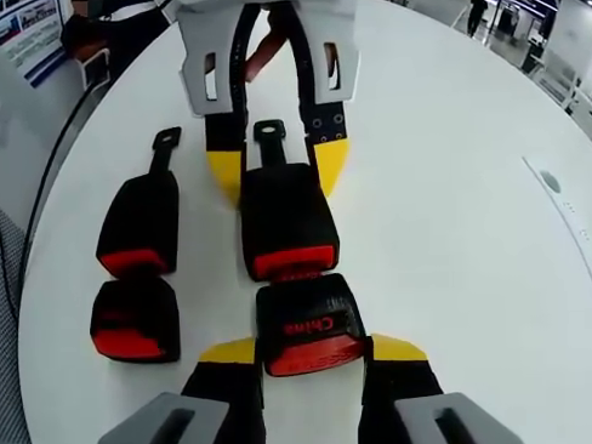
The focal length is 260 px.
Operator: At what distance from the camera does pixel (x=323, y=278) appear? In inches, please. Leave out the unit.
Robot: 5.3
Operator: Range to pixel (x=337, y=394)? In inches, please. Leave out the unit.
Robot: 4.5
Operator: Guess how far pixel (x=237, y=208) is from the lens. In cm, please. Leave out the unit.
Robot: 18.2
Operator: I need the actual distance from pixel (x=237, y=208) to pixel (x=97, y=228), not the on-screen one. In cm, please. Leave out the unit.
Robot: 12.6
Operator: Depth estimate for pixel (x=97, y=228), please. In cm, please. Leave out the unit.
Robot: 17.0
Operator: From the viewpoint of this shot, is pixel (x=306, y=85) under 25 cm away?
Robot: Yes.
